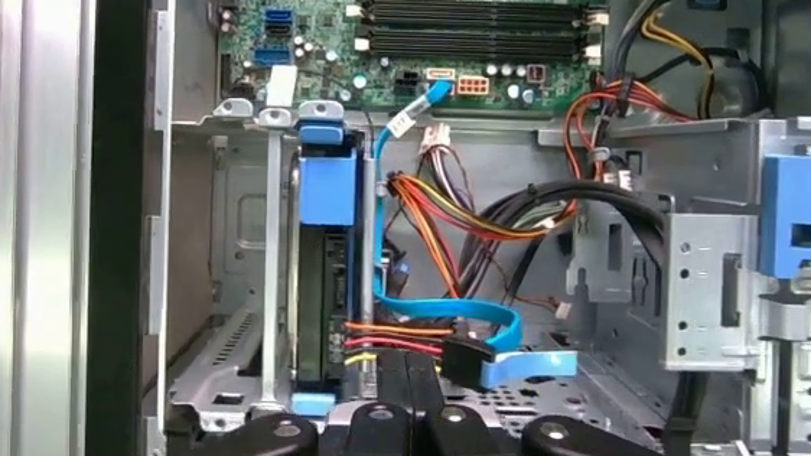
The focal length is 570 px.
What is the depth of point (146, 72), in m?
0.207
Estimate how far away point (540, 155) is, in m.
0.375
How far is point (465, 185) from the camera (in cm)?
37.0
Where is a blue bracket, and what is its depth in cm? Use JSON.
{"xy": [794, 194], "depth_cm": 20.9}
